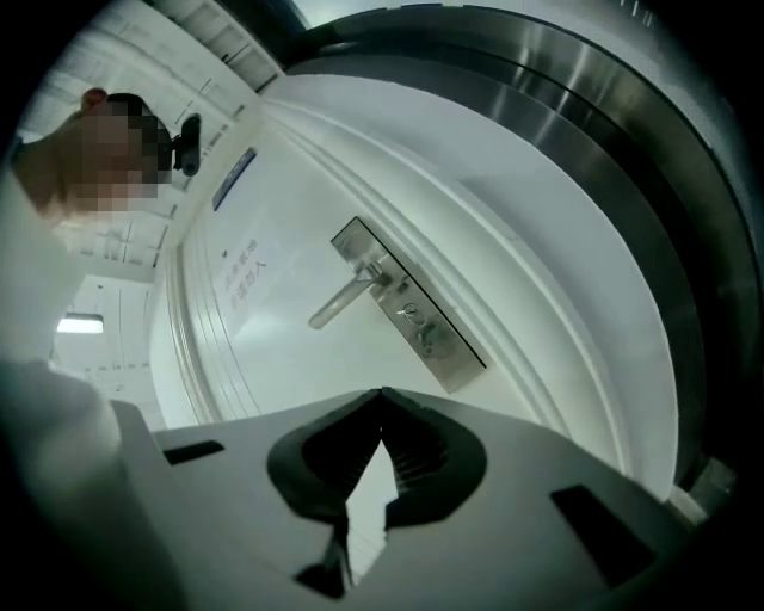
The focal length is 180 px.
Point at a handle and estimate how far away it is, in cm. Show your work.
Location: (370, 277)
Edge pixels: (309, 323), (378, 269)
Size in the image = √((378 − 309)² + (323 − 269)²) = 88 px
Physical size ≈ 12.1 cm
Depth = focal length × physical size ÷ size in the image = 180 × 12.1 ÷ 88 = 24.8 cm
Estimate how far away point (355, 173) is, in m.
0.280
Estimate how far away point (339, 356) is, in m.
0.307
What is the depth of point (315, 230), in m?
0.341
